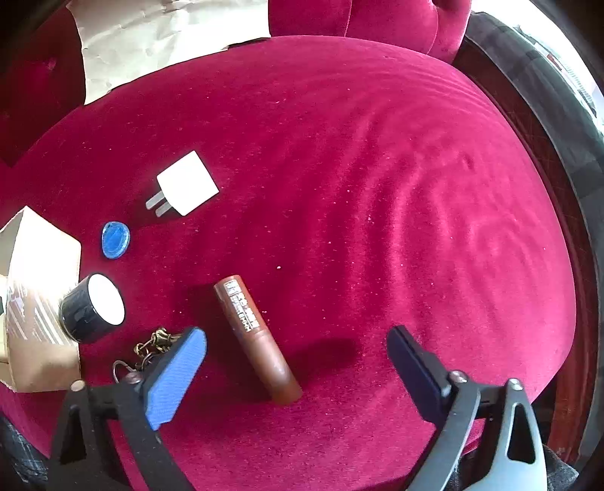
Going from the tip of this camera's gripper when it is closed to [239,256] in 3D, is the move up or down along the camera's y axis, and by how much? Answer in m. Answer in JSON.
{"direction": "up", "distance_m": 0.040}

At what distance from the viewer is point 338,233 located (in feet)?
0.46

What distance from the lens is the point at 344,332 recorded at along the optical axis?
125mm

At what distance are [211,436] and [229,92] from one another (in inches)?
10.72

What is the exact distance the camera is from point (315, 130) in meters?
0.16

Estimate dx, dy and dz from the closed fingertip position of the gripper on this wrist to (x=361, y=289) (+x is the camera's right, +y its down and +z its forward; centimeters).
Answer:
(3.6, -2.1, 0.3)

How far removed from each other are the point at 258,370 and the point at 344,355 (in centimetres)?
4.9

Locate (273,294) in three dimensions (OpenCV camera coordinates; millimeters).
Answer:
(-14, 18, 129)

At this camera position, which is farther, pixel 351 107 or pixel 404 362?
pixel 351 107

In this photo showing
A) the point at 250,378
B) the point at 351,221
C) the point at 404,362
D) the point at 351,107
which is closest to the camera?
the point at 404,362

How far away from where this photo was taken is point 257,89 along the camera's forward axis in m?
0.17

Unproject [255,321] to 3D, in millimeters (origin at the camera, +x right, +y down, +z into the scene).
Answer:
(-21, 29, 111)

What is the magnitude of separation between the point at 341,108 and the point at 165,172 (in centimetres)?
15.1

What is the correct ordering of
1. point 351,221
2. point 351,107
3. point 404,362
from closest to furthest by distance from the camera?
point 404,362 < point 351,221 < point 351,107

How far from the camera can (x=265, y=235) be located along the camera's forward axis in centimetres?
13.6

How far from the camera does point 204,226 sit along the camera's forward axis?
0.14 meters

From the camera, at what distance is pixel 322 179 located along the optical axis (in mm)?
147

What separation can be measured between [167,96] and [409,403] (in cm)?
34.0

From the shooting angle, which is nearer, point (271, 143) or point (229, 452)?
point (229, 452)

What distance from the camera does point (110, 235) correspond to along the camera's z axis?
126 millimetres

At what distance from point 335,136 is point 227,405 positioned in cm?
19.8

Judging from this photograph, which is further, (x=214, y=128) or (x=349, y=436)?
(x=214, y=128)

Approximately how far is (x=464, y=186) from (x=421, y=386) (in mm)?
179

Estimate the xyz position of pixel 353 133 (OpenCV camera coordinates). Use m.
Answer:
(0.044, -0.103, 0.160)

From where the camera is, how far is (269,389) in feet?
0.34

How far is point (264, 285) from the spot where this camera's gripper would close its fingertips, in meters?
0.03

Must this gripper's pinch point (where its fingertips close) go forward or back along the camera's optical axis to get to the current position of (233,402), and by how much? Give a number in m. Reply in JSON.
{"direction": "back", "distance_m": 0.018}
